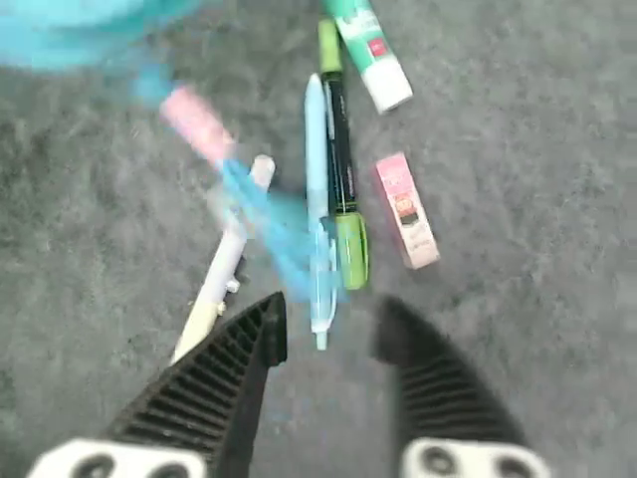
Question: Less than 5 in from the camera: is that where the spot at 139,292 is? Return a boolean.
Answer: false

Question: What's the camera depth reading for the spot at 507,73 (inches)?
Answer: The camera is 10.1 in from the spot at 507,73.

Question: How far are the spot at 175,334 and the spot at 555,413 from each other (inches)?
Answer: About 8.8 in.

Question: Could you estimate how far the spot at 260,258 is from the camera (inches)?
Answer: Roughly 9.3 in.

